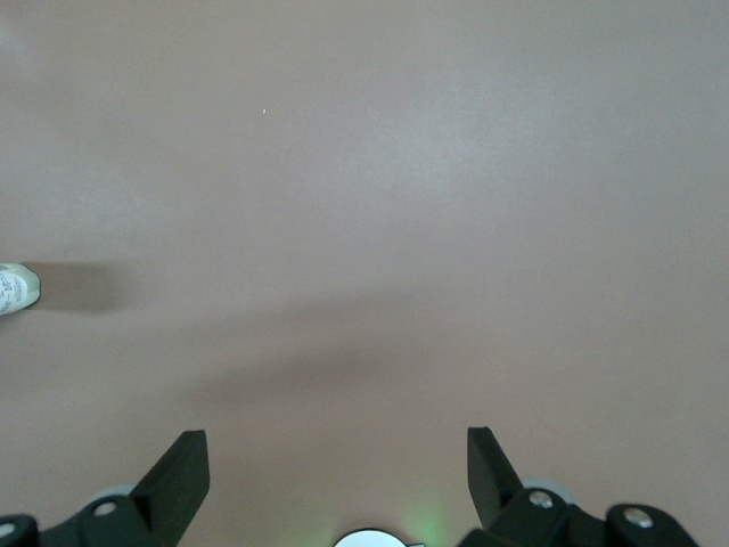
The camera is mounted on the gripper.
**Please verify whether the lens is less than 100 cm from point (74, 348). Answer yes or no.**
yes

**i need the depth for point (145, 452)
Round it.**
Maybe 72 cm.

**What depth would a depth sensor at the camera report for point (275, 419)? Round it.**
71 cm or so.

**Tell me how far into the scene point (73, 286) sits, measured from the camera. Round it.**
The camera is 68 cm from point (73, 286).

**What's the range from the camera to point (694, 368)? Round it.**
Looks like 68 cm.

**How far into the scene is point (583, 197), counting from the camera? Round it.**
Somewhere near 65 cm.

